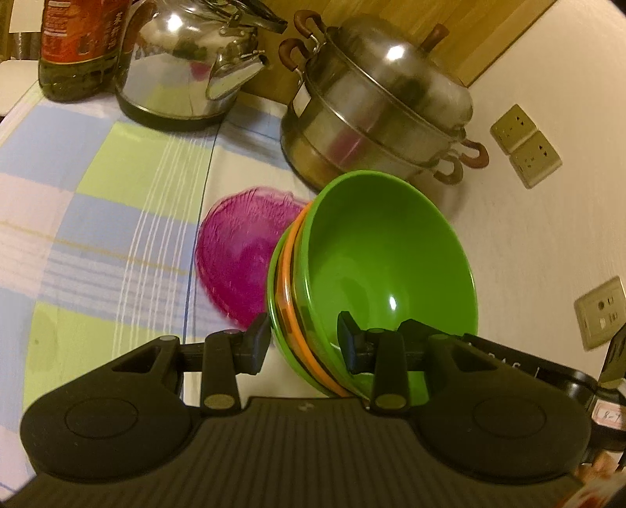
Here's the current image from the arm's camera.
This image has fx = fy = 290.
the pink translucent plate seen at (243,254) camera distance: 35.1 cm
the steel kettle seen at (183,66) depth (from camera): 32.9 cm
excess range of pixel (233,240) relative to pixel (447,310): 14.2 cm
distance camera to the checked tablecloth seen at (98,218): 28.9 cm
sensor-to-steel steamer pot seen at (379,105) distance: 34.7 cm
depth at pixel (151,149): 37.4 cm
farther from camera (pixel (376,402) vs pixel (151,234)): Pixel (151,234)
